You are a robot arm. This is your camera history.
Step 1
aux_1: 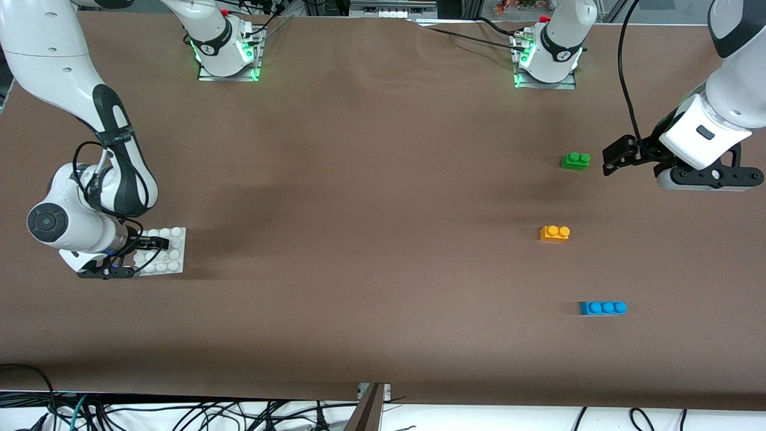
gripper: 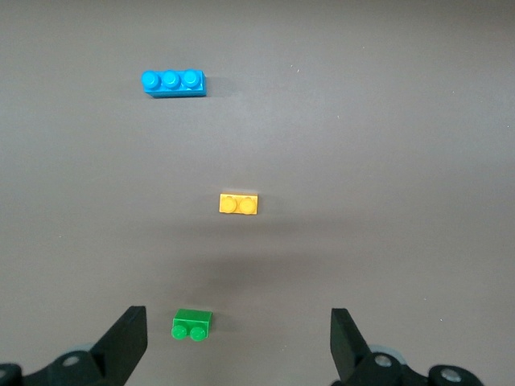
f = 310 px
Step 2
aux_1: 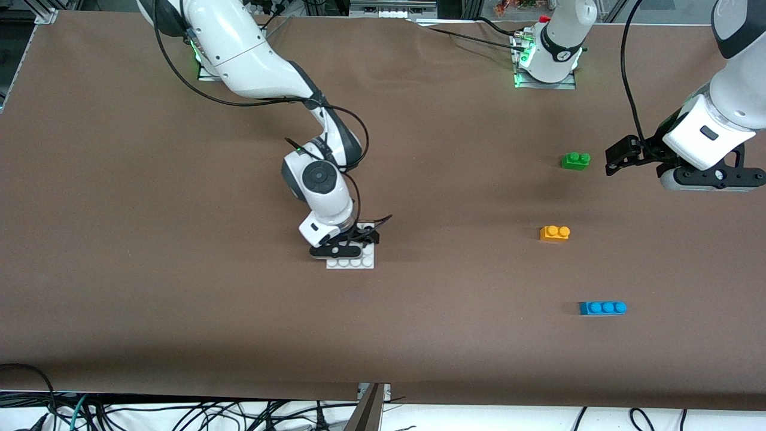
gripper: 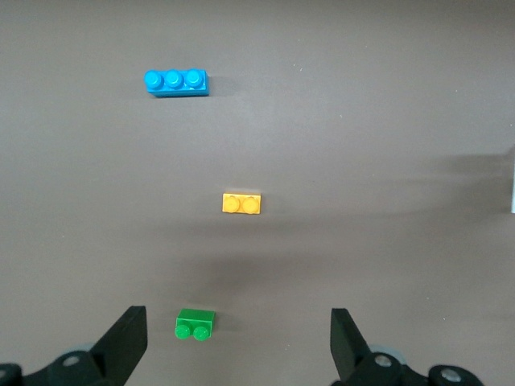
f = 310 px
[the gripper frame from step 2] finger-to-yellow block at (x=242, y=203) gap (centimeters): 36
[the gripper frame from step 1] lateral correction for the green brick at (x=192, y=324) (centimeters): left 11
